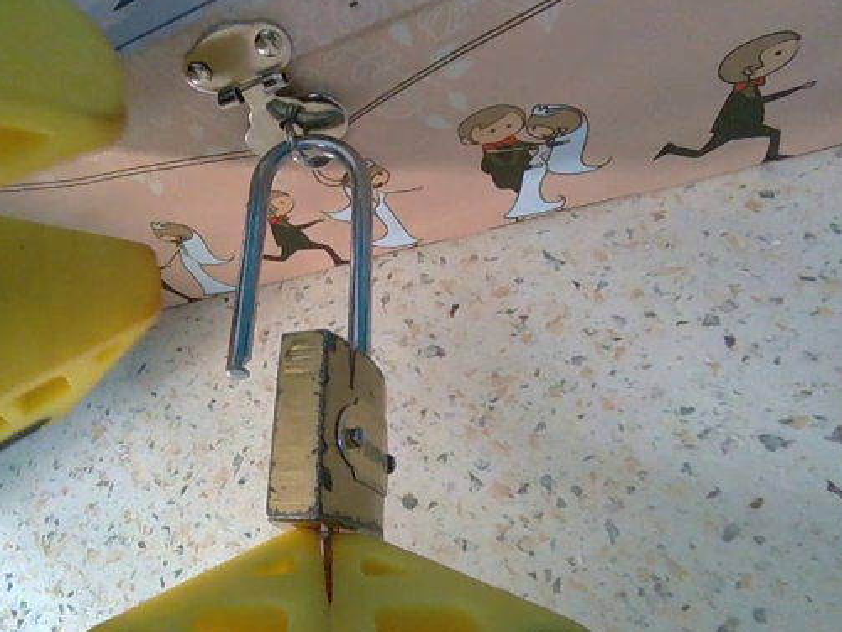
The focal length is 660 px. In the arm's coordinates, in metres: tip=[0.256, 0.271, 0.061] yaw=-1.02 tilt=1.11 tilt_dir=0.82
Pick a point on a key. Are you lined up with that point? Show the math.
Key: at (328, 547)
Spot straight below the gripper: (454, 621)
Gap right in the picture ~ 0.004 m
Gap up in the picture ~ 0.000 m
Picture right, in the arm's axes = (cos(yaw), sin(yaw)) = (cos(-1.02), sin(-1.02)) = (0.523, -0.852)
Picture up, in the arm's axes = (-sin(yaw), cos(yaw)) = (0.852, 0.523)
Move = gap right * picture right + gap up * picture up = 0.004 * (0.523, -0.852) + 0.000 * (0.852, 0.523) = (0.002, -0.003) m
Target = tip + move = (0.256, 0.271) + (0.002, -0.003) = (0.258, 0.268) m
Length of the move = sqrt(0.002**2 + (-0.003)**2) = 0.004 m
Lined up (within 0.02 m)? 0.004 < 0.02, so yes
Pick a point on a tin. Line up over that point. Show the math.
Tin: at (589, 31)
Spot straight below the gripper: (454, 621)
Gap right in the picture ~ 0.054 m
Gap up in the picture ~ 0.084 m
Picture right, in the arm's axes = (cos(yaw), sin(yaw)) = (cos(-1.02), sin(-1.02)) = (0.523, -0.852)
Picture up, in the arm's axes = (-sin(yaw), cos(yaw)) = (0.852, 0.523)
Move = gap right * picture right + gap up * picture up = 0.054 * (0.523, -0.852) + 0.084 * (0.852, 0.523) = (0.100, -0.002) m
Target = tip + move = (0.256, 0.271) + (0.100, -0.002) = (0.356, 0.269) m
Length of the move = sqrt(0.100**2 + (-0.002)**2) = 0.100 m
Lined up before moving (within 0.02 m)? 0.100 >= 0.02, so no
